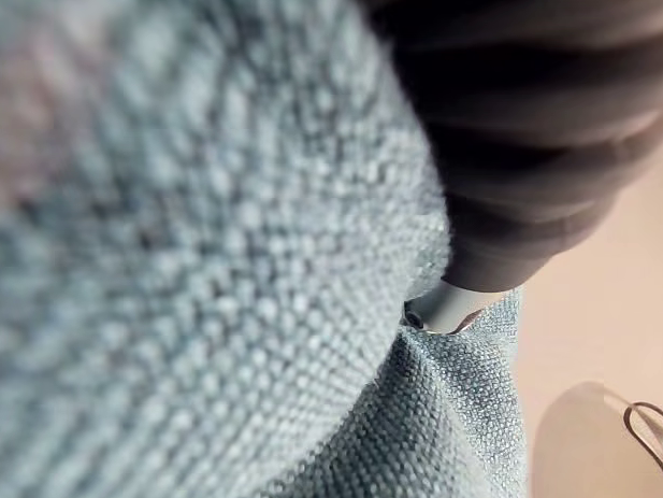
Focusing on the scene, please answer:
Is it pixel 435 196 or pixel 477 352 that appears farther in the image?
pixel 477 352

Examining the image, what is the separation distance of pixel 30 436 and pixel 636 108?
9.8 centimetres

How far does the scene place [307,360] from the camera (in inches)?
2.38

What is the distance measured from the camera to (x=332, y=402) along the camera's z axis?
69mm

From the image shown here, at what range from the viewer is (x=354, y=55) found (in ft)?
0.17

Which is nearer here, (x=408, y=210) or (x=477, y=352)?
(x=408, y=210)

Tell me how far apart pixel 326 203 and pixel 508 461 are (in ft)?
0.28

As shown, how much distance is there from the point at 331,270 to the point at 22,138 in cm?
4.6

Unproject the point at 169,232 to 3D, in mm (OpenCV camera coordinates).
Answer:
(-23, -2, 48)

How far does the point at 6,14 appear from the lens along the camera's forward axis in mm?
38

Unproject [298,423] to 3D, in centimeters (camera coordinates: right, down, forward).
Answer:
(-0.7, 3.5, 6.4)

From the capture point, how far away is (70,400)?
0.141 ft

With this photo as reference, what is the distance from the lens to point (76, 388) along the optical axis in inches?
1.70

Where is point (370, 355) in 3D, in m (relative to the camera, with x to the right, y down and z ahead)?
(0.009, 0.025, 0.074)

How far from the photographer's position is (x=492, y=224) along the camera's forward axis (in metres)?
0.07

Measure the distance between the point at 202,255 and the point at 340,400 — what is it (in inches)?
1.73

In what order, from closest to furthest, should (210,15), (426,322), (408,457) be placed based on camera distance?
(210,15) < (408,457) < (426,322)

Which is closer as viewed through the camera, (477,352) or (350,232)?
(350,232)

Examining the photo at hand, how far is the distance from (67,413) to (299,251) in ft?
0.13

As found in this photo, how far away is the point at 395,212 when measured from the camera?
6.6 centimetres

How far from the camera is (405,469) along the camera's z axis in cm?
6.5

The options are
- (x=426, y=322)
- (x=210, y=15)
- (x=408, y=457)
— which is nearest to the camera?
(x=210, y=15)
